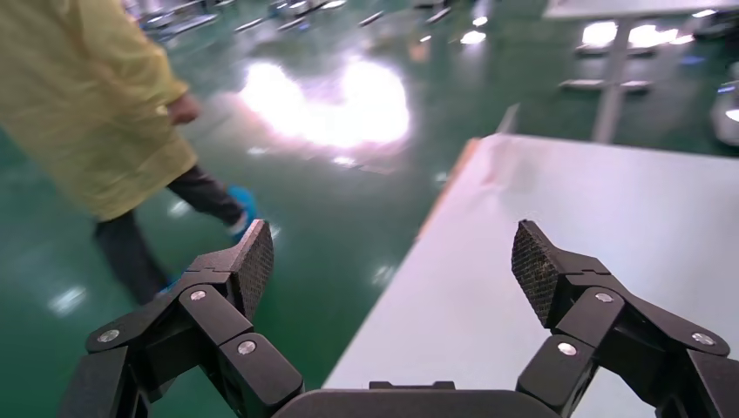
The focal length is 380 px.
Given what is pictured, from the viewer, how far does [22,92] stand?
863 mm

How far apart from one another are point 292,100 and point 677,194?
2.475 metres

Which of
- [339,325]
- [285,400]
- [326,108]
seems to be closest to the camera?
[285,400]

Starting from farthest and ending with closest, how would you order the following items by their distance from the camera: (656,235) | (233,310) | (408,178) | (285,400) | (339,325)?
1. (408,178)
2. (339,325)
3. (656,235)
4. (233,310)
5. (285,400)

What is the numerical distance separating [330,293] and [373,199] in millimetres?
555

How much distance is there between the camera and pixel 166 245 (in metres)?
1.813

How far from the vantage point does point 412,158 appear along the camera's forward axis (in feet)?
6.750

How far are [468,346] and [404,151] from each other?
5.508ft

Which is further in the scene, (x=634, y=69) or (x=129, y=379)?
(x=634, y=69)

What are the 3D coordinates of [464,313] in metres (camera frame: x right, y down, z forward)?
(0.139, 0.148, 0.557)

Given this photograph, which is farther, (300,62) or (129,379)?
(300,62)

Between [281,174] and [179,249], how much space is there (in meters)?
0.639

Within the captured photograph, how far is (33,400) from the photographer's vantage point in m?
1.345

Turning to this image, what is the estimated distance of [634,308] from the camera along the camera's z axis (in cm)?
10.3

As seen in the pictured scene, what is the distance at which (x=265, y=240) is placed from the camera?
152 millimetres

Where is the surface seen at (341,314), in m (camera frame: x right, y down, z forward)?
(-0.108, 0.374, 1.398)

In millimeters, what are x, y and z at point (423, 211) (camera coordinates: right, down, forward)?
(243, -11, 1755)

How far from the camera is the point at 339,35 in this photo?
12.412 feet

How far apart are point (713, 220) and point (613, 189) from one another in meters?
0.150

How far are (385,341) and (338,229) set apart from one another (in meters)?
1.197

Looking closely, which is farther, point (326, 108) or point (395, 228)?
point (326, 108)

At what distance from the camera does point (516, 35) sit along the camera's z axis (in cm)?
319.1

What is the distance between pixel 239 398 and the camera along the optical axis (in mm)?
85
